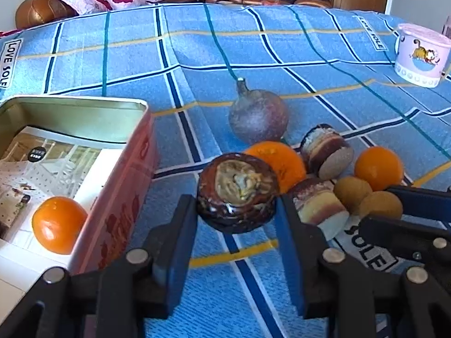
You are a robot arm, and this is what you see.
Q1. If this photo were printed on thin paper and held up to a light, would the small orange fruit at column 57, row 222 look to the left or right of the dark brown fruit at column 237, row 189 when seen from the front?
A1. left

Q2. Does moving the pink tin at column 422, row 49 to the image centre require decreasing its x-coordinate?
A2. yes

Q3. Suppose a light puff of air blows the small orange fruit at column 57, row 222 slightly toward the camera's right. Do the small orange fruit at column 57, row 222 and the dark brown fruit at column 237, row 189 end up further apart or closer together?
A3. closer together

